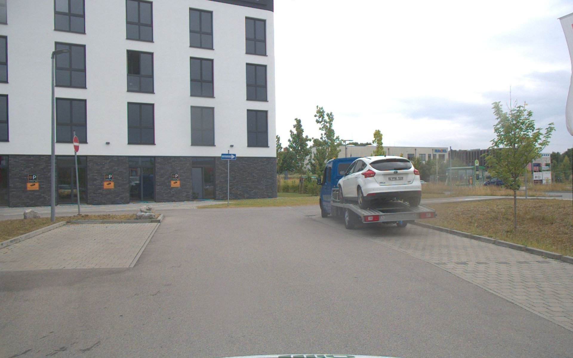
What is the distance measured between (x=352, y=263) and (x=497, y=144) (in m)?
11.6

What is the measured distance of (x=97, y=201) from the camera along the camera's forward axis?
2956 centimetres

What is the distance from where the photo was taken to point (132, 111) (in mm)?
31025

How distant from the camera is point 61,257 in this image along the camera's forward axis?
31.5 ft

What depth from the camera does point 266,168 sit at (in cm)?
3515

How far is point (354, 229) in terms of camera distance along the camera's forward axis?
49.4 ft

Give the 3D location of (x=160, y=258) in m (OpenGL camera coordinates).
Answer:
(-2.57, -1.54, -9.49)

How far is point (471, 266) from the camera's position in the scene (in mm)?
8578

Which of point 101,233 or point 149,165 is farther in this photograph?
point 149,165

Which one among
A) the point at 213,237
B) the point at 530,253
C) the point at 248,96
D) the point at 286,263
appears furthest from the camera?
the point at 248,96

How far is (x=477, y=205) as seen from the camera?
21.7 m

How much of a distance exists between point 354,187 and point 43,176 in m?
21.3

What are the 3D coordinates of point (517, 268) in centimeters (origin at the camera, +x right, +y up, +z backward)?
(395, -154, -840)

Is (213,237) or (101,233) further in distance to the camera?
(101,233)

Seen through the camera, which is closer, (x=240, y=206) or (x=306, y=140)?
(x=240, y=206)

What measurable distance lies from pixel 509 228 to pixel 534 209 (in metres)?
1.71

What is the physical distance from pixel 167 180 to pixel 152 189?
111 cm

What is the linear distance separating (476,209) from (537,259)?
12.2m

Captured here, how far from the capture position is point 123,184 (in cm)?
3029

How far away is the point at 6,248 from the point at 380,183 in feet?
30.8

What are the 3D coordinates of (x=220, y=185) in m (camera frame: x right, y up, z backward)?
(-4.88, -0.64, -33.41)

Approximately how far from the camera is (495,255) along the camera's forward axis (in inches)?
381

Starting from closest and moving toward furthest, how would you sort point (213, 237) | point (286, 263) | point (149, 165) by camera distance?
point (286, 263) < point (213, 237) < point (149, 165)
